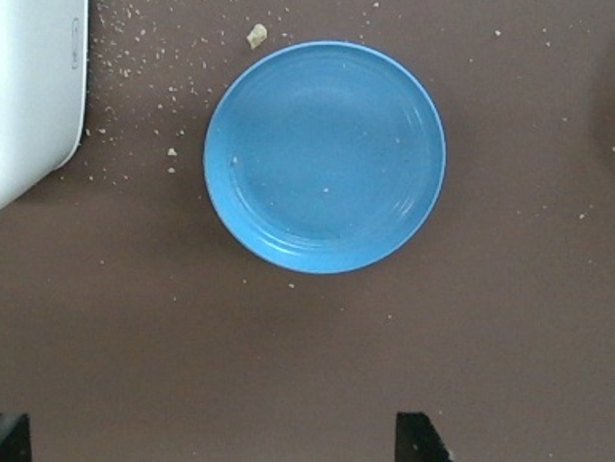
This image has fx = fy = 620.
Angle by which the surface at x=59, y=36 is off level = 89°
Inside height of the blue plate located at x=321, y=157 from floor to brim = 1.8 centimetres
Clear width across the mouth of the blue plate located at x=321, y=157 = 18.4 centimetres
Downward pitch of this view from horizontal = 68°
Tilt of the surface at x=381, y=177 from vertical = 83°
